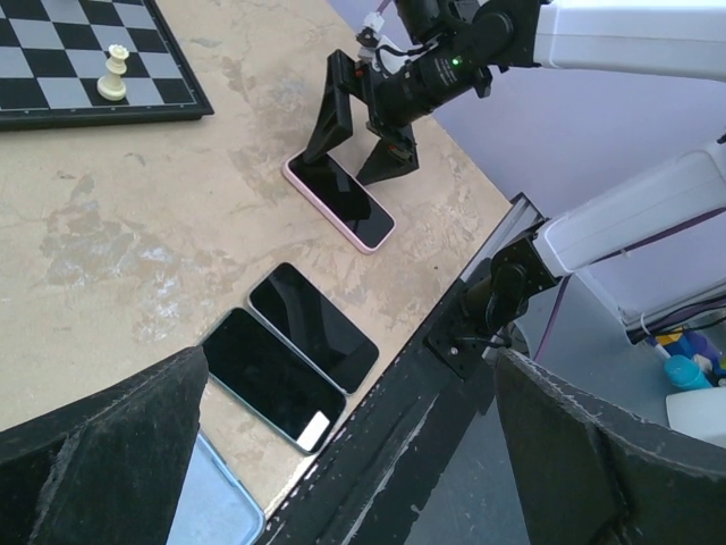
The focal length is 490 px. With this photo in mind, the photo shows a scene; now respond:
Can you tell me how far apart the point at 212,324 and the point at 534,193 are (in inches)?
23.70

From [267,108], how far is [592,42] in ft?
1.26

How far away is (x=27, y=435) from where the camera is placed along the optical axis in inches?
3.32

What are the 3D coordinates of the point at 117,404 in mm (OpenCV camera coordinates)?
(-49, 26, 98)

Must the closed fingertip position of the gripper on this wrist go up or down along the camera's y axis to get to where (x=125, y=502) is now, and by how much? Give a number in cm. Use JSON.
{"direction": "down", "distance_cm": 2.1}

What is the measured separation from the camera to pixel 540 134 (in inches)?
30.36

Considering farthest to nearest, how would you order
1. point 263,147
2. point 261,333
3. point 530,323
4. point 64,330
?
point 530,323 > point 263,147 > point 261,333 > point 64,330

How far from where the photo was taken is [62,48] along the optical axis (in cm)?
48.4

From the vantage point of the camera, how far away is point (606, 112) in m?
0.70

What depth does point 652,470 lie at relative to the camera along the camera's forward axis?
0.06 m

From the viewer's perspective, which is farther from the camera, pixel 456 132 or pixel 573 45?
pixel 456 132

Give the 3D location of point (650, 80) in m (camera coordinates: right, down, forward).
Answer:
(0.388, -0.259, 0.644)

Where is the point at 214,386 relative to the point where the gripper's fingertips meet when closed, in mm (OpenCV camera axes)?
(-126, 75, 282)

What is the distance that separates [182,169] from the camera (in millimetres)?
515

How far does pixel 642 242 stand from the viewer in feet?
1.49

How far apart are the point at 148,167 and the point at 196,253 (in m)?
0.10

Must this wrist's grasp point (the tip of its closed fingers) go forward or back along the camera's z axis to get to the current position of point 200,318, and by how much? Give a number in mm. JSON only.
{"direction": "forward", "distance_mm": 304}

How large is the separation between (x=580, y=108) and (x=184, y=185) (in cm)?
57.0

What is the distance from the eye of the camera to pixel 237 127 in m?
0.58

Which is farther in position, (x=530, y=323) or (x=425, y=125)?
(x=425, y=125)

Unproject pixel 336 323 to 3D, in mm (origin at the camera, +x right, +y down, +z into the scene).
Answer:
(-28, 54, 519)

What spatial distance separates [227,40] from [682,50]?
1.720ft

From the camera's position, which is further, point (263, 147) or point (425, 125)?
point (425, 125)

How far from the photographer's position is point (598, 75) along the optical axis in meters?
0.68

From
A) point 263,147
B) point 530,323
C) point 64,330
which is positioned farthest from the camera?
point 530,323

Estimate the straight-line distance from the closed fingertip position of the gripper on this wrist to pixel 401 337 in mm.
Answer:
421

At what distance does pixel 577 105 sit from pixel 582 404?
28.80 inches
